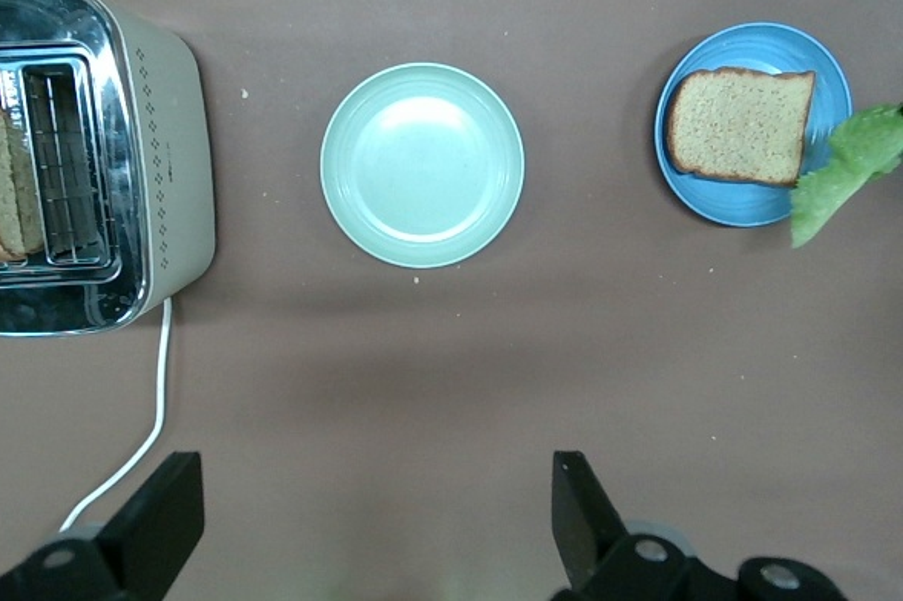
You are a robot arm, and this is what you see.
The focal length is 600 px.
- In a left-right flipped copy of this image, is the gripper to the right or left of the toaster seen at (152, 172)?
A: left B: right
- A: left
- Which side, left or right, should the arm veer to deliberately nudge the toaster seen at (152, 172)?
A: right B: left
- B: left
